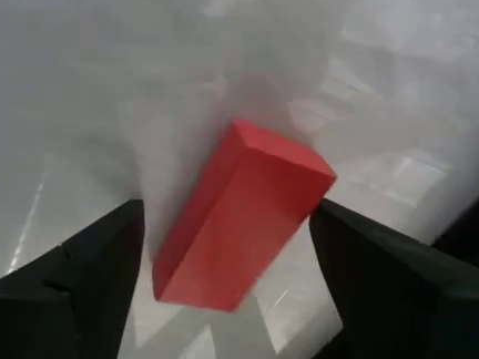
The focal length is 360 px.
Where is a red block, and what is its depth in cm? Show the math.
Pixel: (181, 270)
Edges: (192, 306), (289, 139)
Apparent size = sqrt((289 - 192)^2 + (306 - 139)^2) = 193 px
Physical size: about 6.3 cm
Depth = focal length * physical size / apparent size = 360 * 6.3 / 193 = 11.8 cm
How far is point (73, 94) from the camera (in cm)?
9.6
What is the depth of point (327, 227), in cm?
10.3
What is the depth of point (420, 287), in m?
0.066
